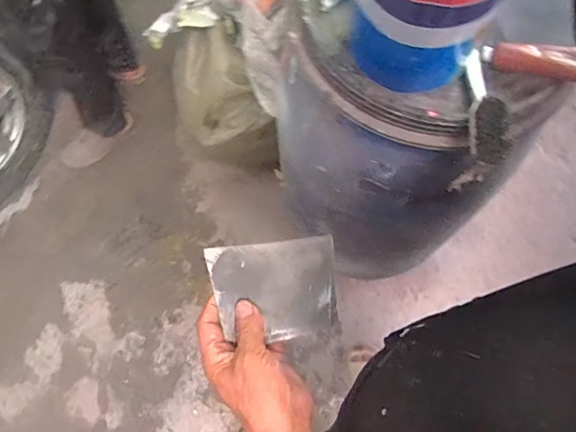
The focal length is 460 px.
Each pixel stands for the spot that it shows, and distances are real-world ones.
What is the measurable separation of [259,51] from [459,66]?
0.612 meters

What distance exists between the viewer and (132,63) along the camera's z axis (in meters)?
1.630

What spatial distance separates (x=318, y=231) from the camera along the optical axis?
3.110 feet

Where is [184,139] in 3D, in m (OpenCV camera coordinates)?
(-0.376, -0.278, 1.703)

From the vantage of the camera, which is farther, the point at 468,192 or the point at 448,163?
the point at 468,192

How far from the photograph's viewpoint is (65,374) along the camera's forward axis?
1.423 meters

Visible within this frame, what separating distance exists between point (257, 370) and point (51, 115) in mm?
1495

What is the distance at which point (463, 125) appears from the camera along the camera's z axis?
56.4 cm

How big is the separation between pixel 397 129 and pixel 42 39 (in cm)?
120.6

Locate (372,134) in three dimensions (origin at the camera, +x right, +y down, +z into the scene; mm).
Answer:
(116, -111, 628)

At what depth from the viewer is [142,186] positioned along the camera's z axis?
5.354 feet

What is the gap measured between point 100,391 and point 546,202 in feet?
5.152

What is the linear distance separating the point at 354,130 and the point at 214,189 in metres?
1.000

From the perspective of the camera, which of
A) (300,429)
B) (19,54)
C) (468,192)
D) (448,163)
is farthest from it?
(19,54)

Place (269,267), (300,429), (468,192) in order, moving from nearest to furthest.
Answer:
1. (300,429)
2. (269,267)
3. (468,192)

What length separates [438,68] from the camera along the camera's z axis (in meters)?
0.606

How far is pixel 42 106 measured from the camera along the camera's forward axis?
1539 mm

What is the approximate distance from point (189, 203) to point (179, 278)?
0.253 m

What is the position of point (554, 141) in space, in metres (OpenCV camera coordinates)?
(0.991, -0.275, 1.664)

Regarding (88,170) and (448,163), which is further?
(88,170)

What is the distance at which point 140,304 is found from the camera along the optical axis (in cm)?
149.3

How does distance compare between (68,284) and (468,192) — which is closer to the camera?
(468,192)

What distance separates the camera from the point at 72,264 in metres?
1.535
